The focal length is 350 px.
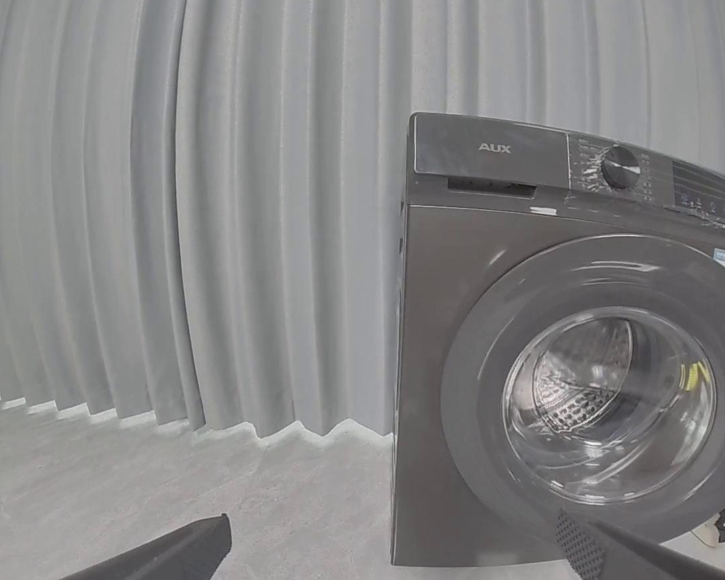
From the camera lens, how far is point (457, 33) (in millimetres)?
844

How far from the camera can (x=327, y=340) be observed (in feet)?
3.452

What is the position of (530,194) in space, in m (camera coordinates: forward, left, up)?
(0.438, -0.223, 0.135)

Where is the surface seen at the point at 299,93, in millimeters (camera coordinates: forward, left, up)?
(913, 176, 547)

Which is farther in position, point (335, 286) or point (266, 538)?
point (335, 286)

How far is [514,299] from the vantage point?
0.438 metres

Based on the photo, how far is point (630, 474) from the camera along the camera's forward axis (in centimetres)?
48.2

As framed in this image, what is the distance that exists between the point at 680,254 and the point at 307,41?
100.7cm

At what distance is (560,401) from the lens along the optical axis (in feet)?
1.779

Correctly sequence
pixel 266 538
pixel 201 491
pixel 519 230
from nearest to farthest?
pixel 519 230 → pixel 266 538 → pixel 201 491

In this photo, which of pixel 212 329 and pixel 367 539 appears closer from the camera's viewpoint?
pixel 367 539

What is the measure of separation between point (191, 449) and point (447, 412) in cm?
94.1

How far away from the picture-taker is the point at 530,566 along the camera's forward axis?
0.562 m

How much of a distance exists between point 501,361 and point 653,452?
405 mm

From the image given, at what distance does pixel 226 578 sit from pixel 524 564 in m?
0.658

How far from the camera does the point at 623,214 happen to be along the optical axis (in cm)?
42.3

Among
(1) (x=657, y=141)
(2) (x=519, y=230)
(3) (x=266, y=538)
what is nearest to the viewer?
(2) (x=519, y=230)

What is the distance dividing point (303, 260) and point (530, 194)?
2.259 feet

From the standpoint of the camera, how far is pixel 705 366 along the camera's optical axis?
44.8 cm

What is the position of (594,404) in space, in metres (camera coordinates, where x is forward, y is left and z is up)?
(0.533, -0.426, -0.200)

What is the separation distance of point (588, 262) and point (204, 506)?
101.6 centimetres

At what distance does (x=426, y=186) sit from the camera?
0.450m

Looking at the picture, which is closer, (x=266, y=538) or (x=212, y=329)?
(x=266, y=538)
